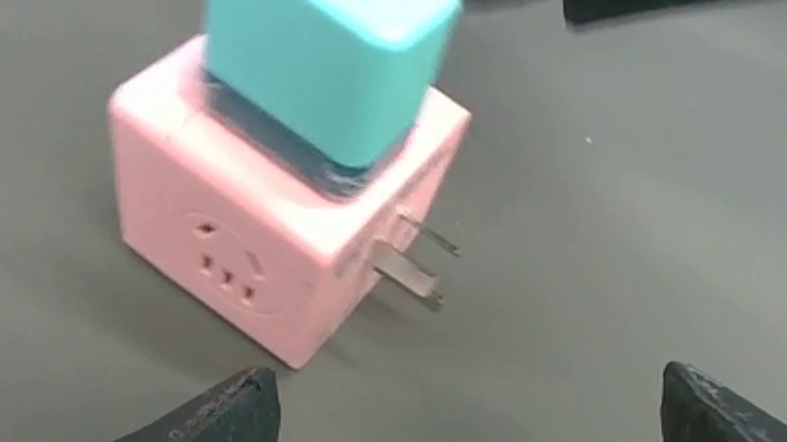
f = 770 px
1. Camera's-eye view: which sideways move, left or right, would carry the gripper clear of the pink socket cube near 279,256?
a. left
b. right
b. right
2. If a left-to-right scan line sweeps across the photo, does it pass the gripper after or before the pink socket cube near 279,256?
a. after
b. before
a. after
